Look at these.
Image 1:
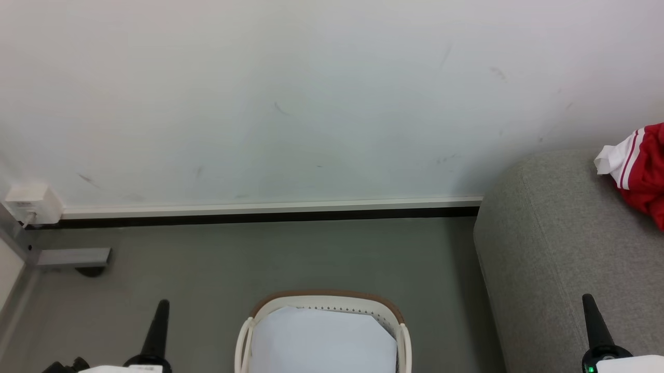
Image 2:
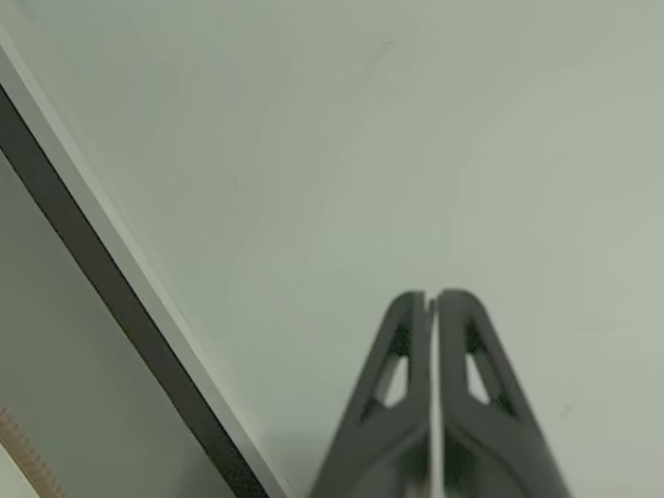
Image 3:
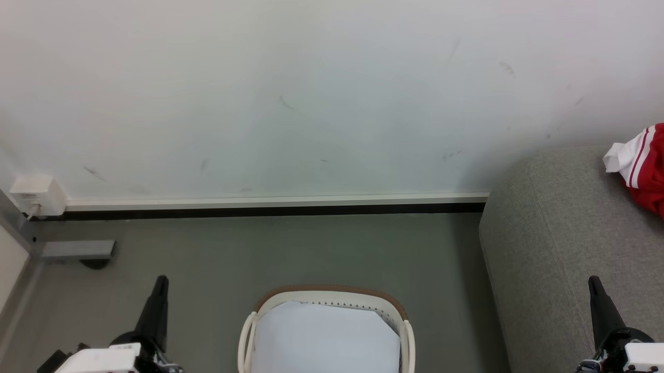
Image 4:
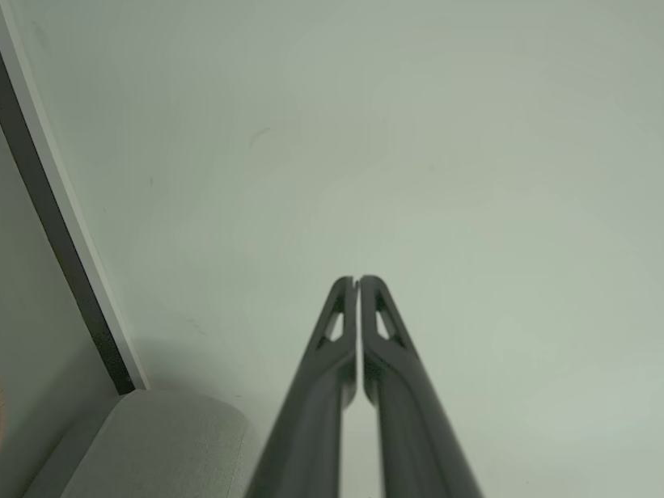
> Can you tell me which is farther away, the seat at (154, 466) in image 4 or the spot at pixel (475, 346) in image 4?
spot at pixel (475, 346) in image 4
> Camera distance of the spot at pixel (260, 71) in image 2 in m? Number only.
0.605
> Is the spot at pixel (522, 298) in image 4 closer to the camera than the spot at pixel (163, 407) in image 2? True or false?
True
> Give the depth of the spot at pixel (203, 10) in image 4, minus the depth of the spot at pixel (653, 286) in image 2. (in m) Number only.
-0.157
